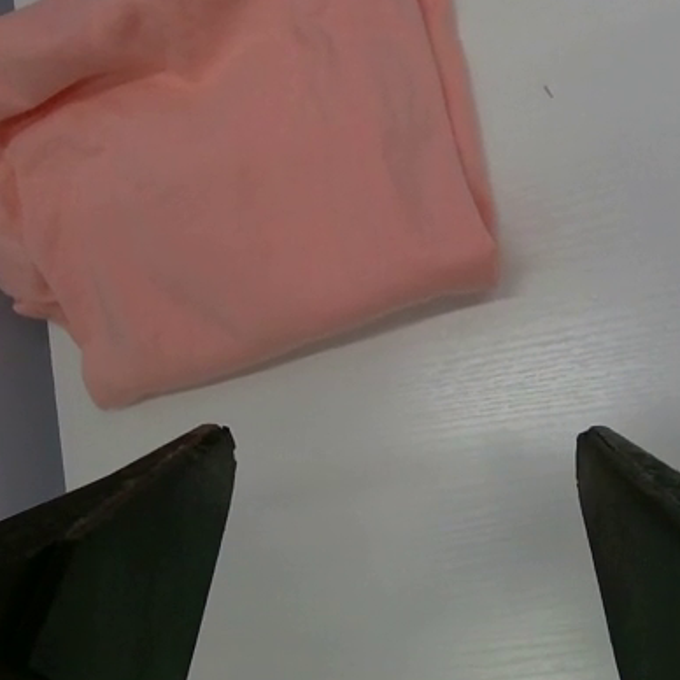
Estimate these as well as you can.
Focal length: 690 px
**How far off are the gripper fingertips from the pink cloth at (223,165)?**
That's about 19.3 cm.

